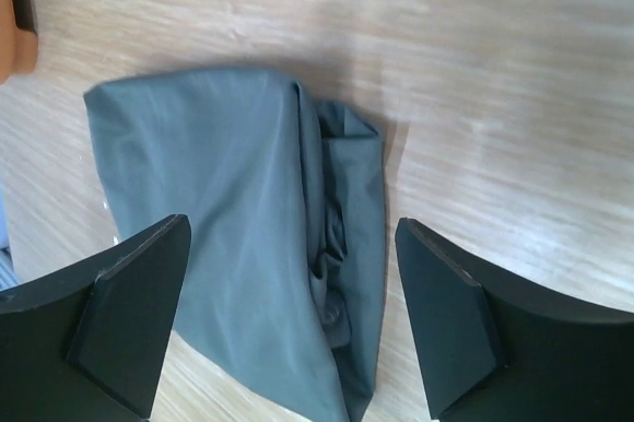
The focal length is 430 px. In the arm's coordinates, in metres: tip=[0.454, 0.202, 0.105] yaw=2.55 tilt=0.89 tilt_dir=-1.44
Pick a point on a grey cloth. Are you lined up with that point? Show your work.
Grey cloth: pixel (270, 170)
Where the gripper would land if lowered straight down: (406, 174)
Offset right in the picture ≈ -0.059 m
Offset up in the picture ≈ -0.001 m
Picture right, in the arm's axes = (cos(yaw), sin(yaw)) = (cos(2.55), sin(2.55)) = (-0.830, 0.558)
Picture up, in the arm's axes = (-sin(yaw), cos(yaw)) = (-0.558, -0.830)
Move = offset right · picture right + offset up · picture up = -0.059 · (-0.830, 0.558) + (-0.001) · (-0.558, -0.830) = (0.050, -0.032) m
New position = tip + move = (0.454, 0.202) + (0.050, -0.032) = (0.504, 0.170) m
Distance to move = √(0.050² + (-0.032)²) = 0.059 m
Lined up (within 0.02 m)? 0.059 ≥ 0.02, so no
